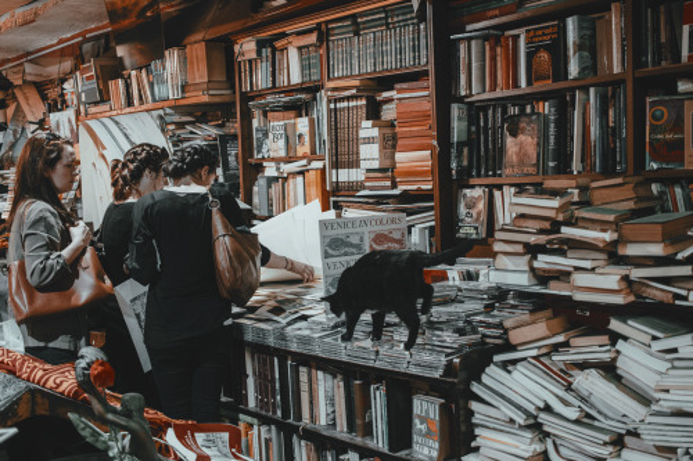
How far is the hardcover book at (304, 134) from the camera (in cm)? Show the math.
Opposite edges: (304, 116), (306, 156)
Real size: about 23.0 cm
Size in the image = sqrt((306 - 304)^2 + (156 - 116)^2) = 40 px
Focal length: about 640 px
Depth = focal length * real size / size in the image = 640 * 23.0 / 40 = 368.0 cm
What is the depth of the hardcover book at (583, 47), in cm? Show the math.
Opposite edges: (579, 15), (582, 78)
Real size: about 25.7 cm
Size in the image = sqrt((582 - 579)^2 + (78 - 15)^2) = 63 px
Depth = focal length * real size / size in the image = 640 * 25.7 / 63 = 261.1 cm
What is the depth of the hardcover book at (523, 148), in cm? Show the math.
Opposite edges: (524, 113), (522, 176)
Real size: about 27.1 cm
Size in the image = sqrt((524 - 522)^2 + (176 - 113)^2) = 63 px
Depth = focal length * real size / size in the image = 640 * 27.1 / 63 = 275.3 cm
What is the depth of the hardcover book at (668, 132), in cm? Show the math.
Opposite edges: (666, 96), (664, 168)
Real size: about 27.4 cm
Size in the image = sqrt((666 - 664)^2 + (168 - 96)^2) = 72 px
Depth = focal length * real size / size in the image = 640 * 27.4 / 72 = 243.6 cm
